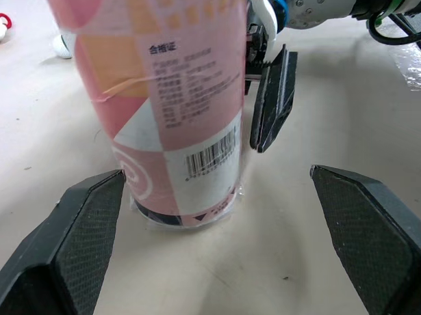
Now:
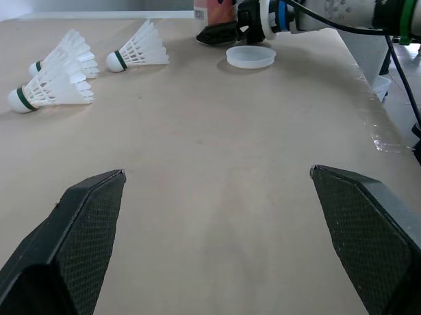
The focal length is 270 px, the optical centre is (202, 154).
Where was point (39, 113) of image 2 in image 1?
hidden
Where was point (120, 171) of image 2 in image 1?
on the gripper
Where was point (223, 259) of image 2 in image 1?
[252, 168]
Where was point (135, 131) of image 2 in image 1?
hidden
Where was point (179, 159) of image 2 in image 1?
hidden
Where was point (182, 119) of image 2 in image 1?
hidden
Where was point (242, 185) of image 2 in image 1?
hidden
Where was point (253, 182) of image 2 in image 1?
hidden
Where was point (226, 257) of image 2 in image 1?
[255, 167]
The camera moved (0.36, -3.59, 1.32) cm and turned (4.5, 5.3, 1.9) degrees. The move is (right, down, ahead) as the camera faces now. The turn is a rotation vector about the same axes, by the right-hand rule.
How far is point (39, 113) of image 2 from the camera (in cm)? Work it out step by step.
Match in image 1: hidden, so can't triangulate
Estimated depth ~ 28.5 cm
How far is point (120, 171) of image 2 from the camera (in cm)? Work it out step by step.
Match in image 1: it moves with the camera, so can't triangulate
Estimated depth ~ 9.8 cm
